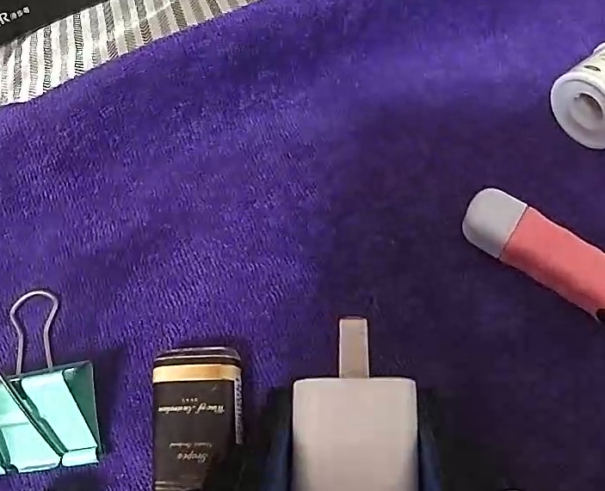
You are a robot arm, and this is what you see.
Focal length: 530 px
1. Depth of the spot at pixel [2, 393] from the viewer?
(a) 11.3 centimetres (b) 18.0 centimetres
a
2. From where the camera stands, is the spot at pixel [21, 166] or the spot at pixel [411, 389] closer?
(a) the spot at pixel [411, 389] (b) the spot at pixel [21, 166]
a
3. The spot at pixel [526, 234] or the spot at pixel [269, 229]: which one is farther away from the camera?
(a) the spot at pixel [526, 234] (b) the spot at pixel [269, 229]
b
